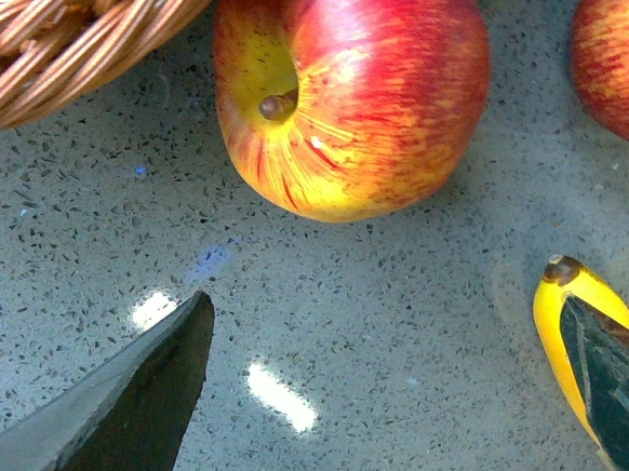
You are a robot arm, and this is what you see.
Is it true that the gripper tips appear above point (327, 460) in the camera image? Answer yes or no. yes
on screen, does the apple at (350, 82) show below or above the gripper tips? above
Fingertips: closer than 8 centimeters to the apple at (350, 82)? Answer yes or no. yes
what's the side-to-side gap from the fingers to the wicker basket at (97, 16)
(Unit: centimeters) left by 5.2 centimeters
